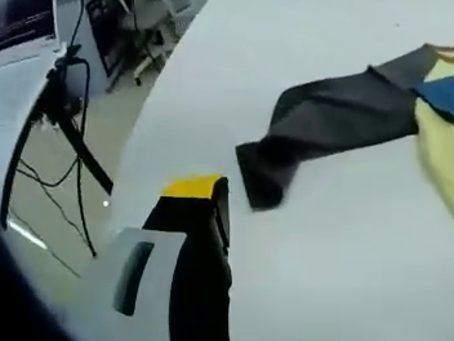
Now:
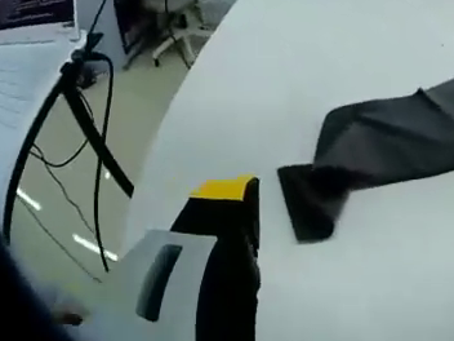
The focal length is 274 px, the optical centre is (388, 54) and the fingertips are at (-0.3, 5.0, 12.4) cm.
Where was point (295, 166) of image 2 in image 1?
[250, 143]
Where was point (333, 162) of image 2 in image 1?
[284, 135]
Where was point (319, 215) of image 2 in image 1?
[269, 184]
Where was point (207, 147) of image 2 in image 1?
[176, 137]
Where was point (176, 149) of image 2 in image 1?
[149, 142]
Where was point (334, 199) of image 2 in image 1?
[284, 168]
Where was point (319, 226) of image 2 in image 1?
[270, 195]
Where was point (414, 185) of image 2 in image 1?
[363, 152]
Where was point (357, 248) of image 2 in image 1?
[308, 214]
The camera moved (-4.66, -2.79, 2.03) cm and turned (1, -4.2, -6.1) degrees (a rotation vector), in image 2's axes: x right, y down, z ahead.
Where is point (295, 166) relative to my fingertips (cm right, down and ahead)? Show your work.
Same point in image 1: (250, 143)
Lens distortion: noticeable, but triangulation still works here
Without the rotation = (250, 143) rotated by (-1, 4.2, 6.1) degrees = (265, 131)
Shift in y = 131 - 166 = -35 px
Pixels from centre = 131 - 54 = 77 px
Depth = (focal length × move down - pixels from centre × move ahead) / shift = (274 × (-2.79) - 77 × 2.03) / (-35) = (-764.46 - 156.31) / (-35) = -920.77 / (-35) = 26.3 cm
Right of the camera ≈ -9.9 cm
Down from the camera ≈ 11.9 cm
Offset = (right, down, depth) - fingertips = (-9.9, 11.9, 26.3) - (-0.3, 5.0, 12.4) = (-9.6, 6.9, 13.9) cm
If I closed now, would that point be between the fingertips? no
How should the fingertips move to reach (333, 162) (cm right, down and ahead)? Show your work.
Same point in image 1: (284, 135)
Lens distortion: too large to triangulate
Depth by eye ≈ 26.5 cm
Right of the camera ≈ -5.7 cm
Down from the camera ≈ 11.1 cm
Offset = (right, down, depth) - fingertips = (-5.7, 11.1, 26.5) - (-0.3, 5.0, 12.4) = (-5.4, 6.1, 14.1) cm
If I closed now, would that point be between the fingertips? no
